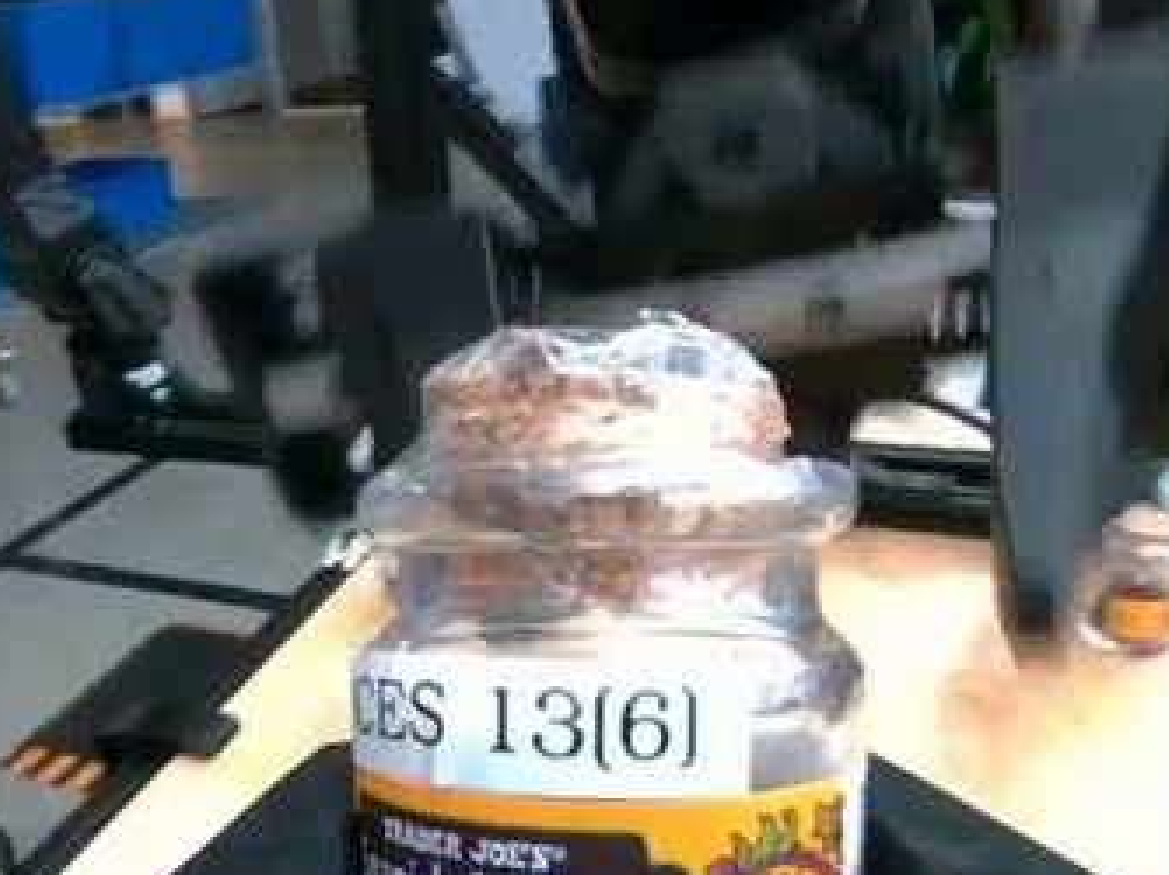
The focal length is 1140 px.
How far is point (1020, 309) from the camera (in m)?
0.13
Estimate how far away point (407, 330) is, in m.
0.16
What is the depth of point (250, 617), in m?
2.20
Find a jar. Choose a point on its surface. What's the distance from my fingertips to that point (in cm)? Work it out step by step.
Where the fingertips would meet: pixel (599, 795), depth ≈ 10.9 cm
Jar: pixel (607, 673), depth ≈ 7.6 cm
Ahead = object depth − fingertip depth = 7.6 − 10.9 = -3.3 cm
Right of the fingertips ≈ -0.3 cm
Down from the fingertips ≈ -1.4 cm
Total distance = √(ahead² + right² + down²) = √((-3.3)² + (-0.3)² + (-1.4)²) = 3.6 cm
